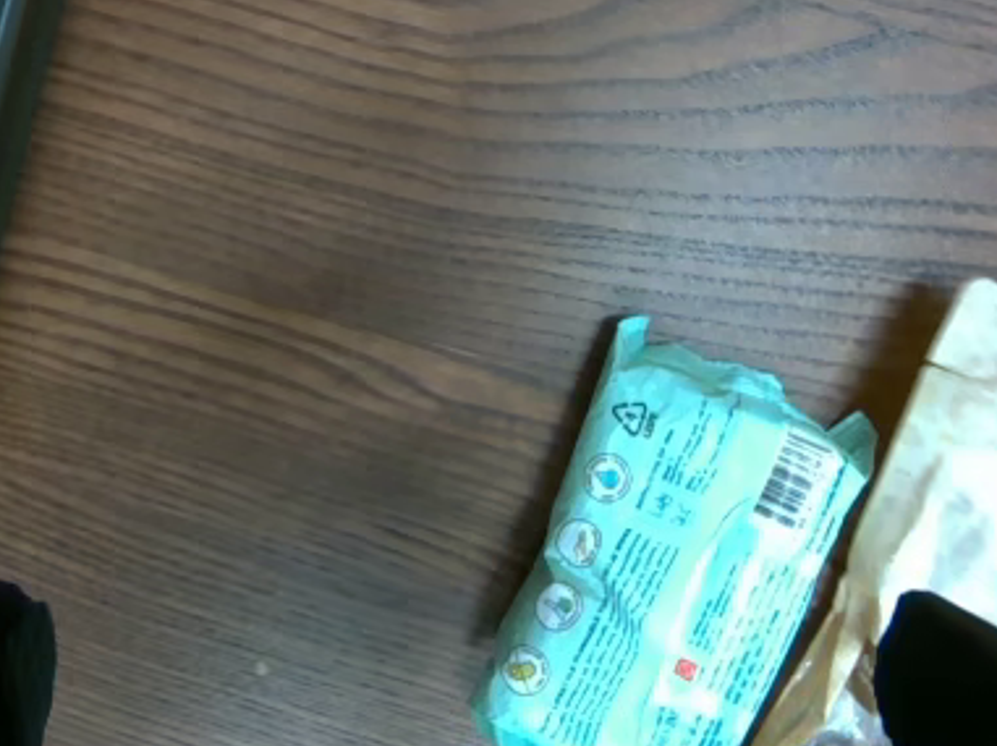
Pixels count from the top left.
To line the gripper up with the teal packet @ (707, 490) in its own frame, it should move 68 millimeters right and 65 millimeters down.
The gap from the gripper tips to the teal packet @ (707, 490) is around 148 millimeters.
